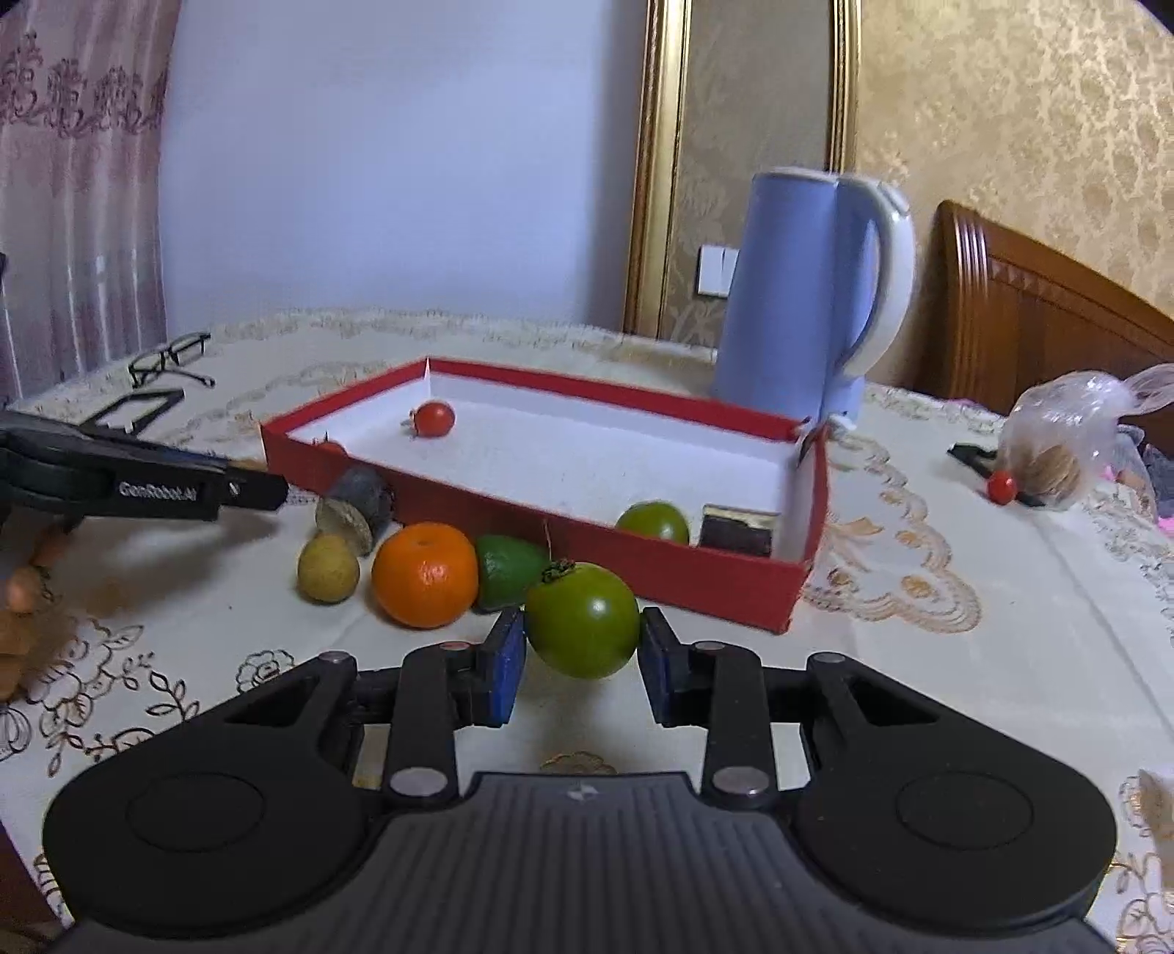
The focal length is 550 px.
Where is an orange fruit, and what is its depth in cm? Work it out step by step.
Location: (425, 568)
Edge pixels: (370, 575), (478, 575)
Span in pixels = 478 − 370 = 108 px
True span ≈ 4.1 cm
Depth = focal length × true span ÷ span in pixels = 550 × 4.1 ÷ 108 = 20.9 cm
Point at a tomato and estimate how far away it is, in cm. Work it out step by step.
Location: (580, 614)
Edge pixels: (582, 563), (582, 678)
Span in pixels = 678 − 563 = 115 px
True span ≈ 2.9 cm
Depth = focal length × true span ÷ span in pixels = 550 × 2.9 ÷ 115 = 13.9 cm
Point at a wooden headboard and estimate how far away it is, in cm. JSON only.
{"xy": [1021, 316], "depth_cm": 81.7}
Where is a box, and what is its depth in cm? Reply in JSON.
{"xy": [544, 459], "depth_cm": 35.2}
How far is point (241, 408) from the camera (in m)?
0.41
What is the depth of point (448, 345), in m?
0.61
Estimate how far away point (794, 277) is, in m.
0.41
